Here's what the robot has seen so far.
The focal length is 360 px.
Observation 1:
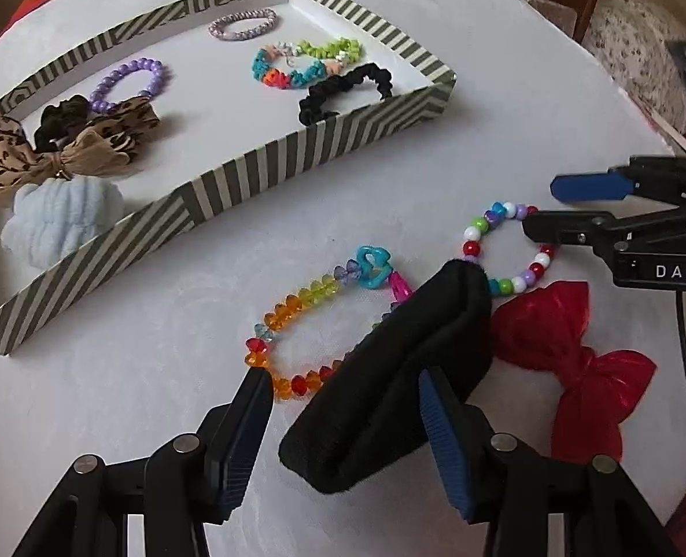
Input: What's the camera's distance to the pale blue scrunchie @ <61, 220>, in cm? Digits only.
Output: 12.9
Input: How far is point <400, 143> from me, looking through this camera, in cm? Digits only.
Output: 21.2
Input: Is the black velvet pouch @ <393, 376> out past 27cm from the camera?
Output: no
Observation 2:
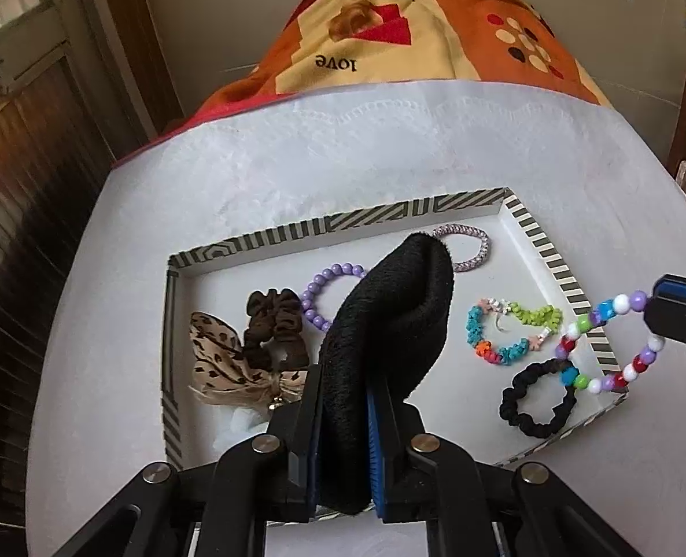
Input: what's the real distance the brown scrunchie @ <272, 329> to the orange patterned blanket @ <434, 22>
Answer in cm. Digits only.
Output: 48.3
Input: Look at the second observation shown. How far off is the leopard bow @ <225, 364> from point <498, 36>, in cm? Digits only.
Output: 57.1
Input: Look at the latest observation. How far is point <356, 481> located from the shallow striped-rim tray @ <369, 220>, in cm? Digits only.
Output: 24.9
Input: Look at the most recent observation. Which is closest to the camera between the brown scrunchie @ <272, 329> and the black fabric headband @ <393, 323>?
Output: black fabric headband
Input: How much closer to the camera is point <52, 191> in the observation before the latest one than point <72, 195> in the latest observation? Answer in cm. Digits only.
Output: 30.1
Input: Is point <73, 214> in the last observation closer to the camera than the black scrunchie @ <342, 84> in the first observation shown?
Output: no
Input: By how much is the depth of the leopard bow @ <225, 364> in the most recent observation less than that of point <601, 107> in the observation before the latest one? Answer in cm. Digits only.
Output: 5.8
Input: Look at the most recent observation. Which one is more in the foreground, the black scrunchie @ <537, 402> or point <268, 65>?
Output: black scrunchie @ <537, 402>
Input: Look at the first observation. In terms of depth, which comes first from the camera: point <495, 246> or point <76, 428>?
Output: point <76, 428>
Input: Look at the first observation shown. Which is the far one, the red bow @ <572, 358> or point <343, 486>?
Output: red bow @ <572, 358>
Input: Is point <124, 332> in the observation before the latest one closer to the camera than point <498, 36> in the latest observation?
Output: yes
